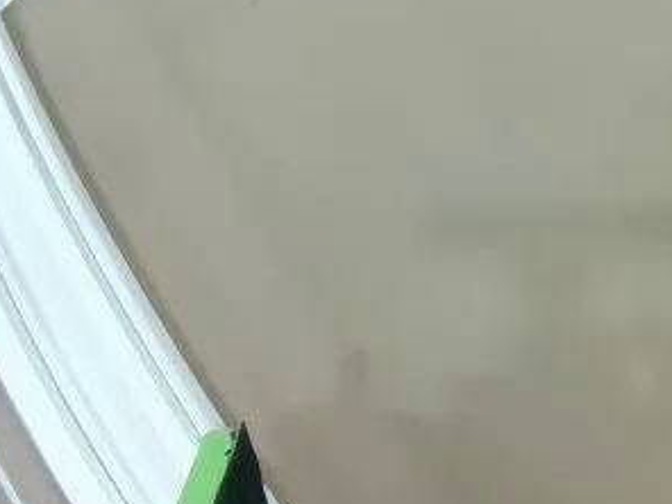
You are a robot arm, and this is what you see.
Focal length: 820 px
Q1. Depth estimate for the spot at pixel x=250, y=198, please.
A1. 26.6 centimetres

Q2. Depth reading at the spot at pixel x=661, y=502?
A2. 22.5 centimetres

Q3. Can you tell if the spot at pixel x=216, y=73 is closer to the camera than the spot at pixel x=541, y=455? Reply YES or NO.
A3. NO

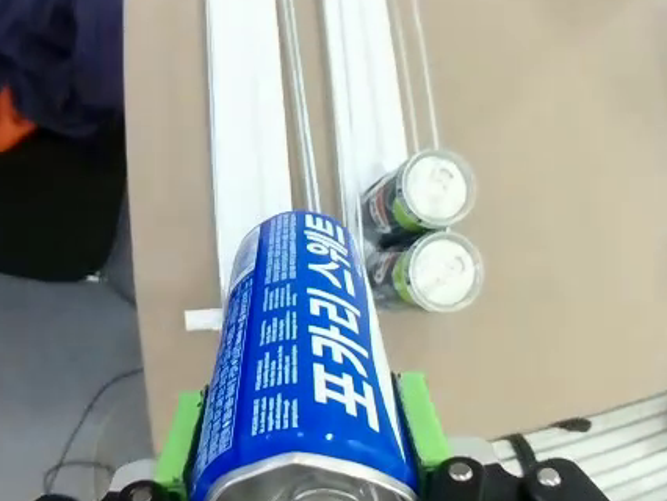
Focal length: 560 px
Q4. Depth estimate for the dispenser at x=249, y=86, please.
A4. 51.5 centimetres

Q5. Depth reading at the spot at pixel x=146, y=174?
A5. 49.3 centimetres

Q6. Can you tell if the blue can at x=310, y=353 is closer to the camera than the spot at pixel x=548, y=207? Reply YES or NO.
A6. YES

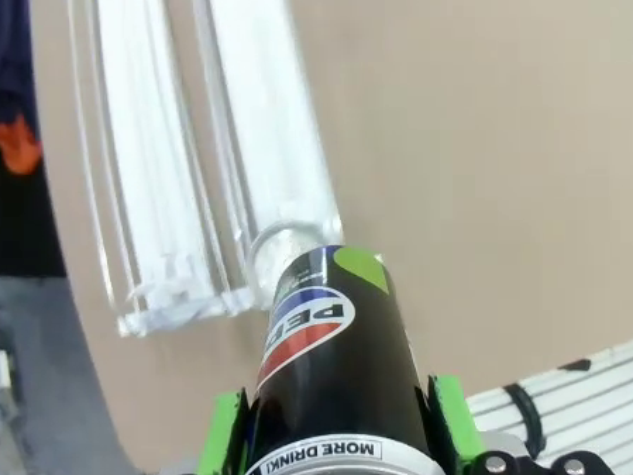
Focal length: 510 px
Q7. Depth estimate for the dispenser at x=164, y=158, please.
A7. 45.2 centimetres

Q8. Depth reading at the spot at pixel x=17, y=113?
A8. 92.0 centimetres

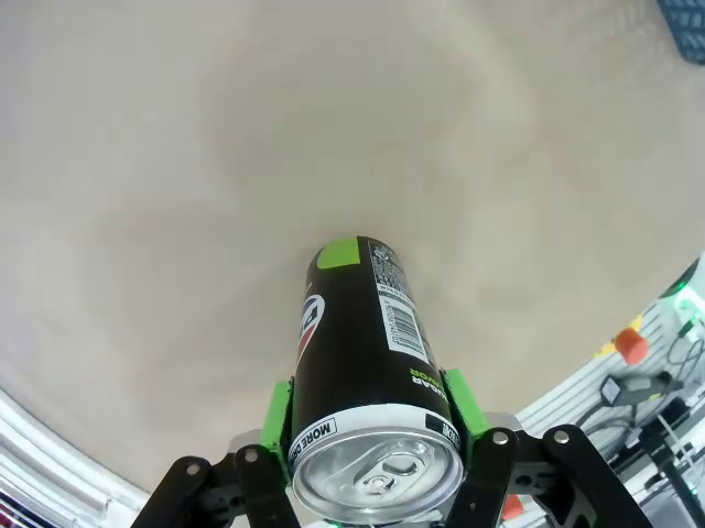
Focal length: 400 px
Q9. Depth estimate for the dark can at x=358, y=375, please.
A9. 12.3 centimetres

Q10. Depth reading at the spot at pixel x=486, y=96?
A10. 20.1 centimetres

